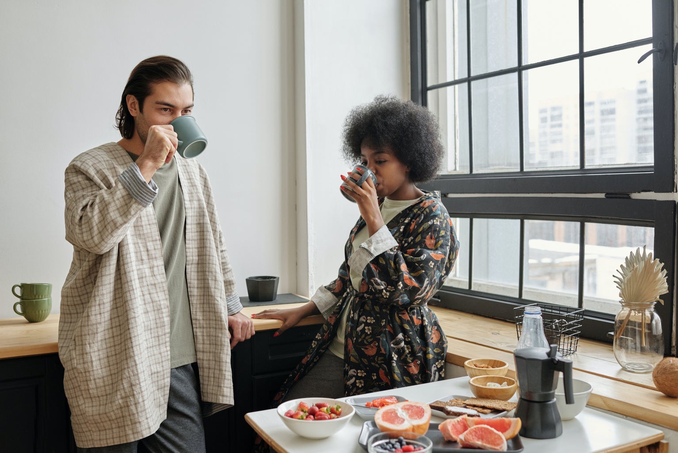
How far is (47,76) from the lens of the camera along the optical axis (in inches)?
88.4

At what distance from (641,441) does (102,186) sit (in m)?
1.53

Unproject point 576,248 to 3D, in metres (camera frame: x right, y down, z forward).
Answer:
(0.94, 0.09, 2.23)

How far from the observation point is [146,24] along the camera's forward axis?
7.97 ft

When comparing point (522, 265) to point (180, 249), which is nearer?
point (180, 249)

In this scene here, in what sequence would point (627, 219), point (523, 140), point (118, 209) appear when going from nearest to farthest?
point (118, 209), point (627, 219), point (523, 140)

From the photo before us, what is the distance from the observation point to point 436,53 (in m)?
2.95

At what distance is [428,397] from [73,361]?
0.99 meters

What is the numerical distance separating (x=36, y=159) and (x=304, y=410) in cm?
160

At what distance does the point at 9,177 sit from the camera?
218cm

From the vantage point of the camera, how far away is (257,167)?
8.89 feet

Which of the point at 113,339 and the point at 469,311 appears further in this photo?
the point at 469,311

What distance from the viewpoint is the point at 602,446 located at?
124 centimetres

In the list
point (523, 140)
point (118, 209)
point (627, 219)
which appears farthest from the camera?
point (523, 140)

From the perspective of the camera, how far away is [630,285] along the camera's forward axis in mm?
1662

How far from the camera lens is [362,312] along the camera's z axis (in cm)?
198

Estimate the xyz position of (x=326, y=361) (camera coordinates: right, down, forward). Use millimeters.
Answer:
(-48, 516, 2160)

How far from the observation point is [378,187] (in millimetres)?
2035

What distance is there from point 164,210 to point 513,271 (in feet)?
5.09

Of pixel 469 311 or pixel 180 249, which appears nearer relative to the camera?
pixel 180 249

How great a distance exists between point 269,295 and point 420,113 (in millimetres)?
1044

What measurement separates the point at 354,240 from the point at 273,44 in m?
1.20

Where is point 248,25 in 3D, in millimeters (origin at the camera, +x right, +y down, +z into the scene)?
(-430, -955, 2676)
